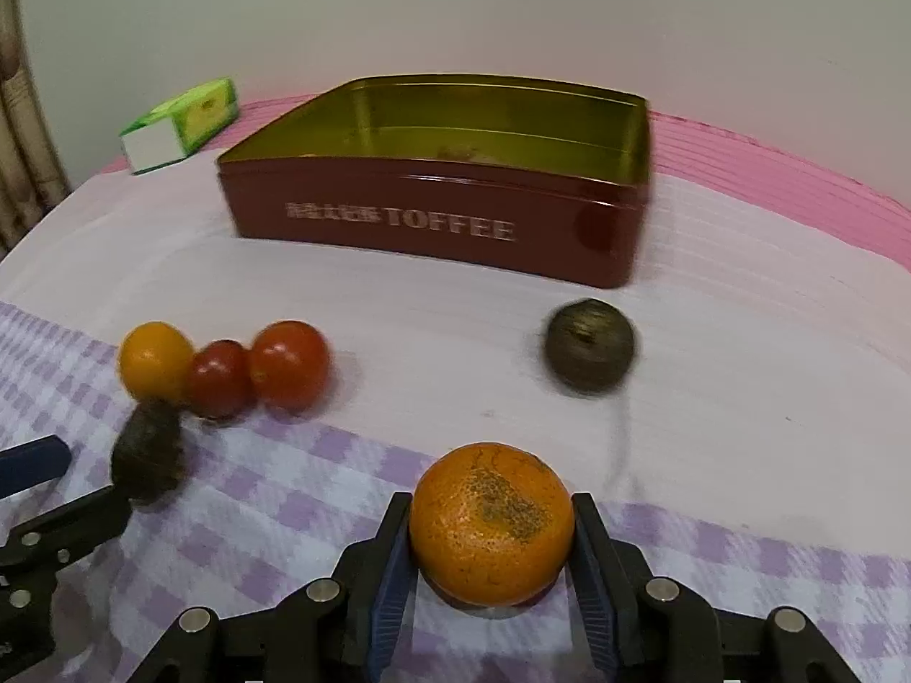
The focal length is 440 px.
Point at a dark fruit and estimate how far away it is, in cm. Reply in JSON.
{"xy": [588, 347], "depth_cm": 14.2}
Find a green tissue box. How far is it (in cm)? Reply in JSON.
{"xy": [184, 122], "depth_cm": 31.7}
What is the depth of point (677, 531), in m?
0.12
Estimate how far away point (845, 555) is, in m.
0.11
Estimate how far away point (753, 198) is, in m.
0.26
